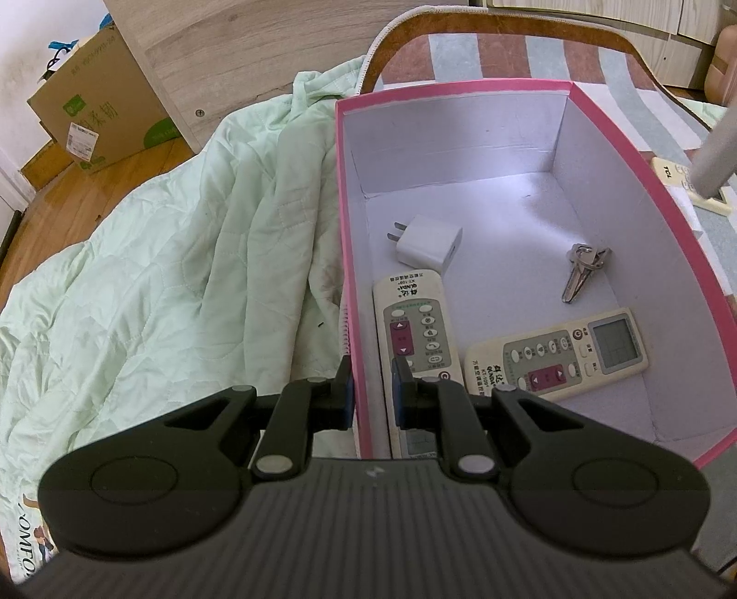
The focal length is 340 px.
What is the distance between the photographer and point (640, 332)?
0.652 ft

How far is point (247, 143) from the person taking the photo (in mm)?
389

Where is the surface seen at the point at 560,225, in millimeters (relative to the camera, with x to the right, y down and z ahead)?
(166, -59, 272)

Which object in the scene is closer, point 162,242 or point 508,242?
point 508,242

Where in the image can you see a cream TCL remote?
(668,178)

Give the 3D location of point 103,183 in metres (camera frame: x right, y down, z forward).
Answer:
(-0.553, -0.221, 0.528)

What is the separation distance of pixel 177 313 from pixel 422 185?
0.875ft

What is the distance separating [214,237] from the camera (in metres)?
0.317

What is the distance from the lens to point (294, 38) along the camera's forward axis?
1.116 ft

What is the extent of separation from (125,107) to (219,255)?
0.427m

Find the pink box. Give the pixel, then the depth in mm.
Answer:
(476, 207), 295 mm

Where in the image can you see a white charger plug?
(428, 242)

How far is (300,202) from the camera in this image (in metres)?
0.316

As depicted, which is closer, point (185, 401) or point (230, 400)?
point (230, 400)

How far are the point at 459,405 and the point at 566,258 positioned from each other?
0.741 ft

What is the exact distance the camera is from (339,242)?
0.304m

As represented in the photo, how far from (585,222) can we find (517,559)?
298 mm

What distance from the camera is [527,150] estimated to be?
0.920ft

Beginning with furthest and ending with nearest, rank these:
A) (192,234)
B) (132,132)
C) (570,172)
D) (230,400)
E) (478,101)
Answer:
(132,132)
(192,234)
(570,172)
(478,101)
(230,400)

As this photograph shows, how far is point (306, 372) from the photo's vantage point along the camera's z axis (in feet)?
0.849
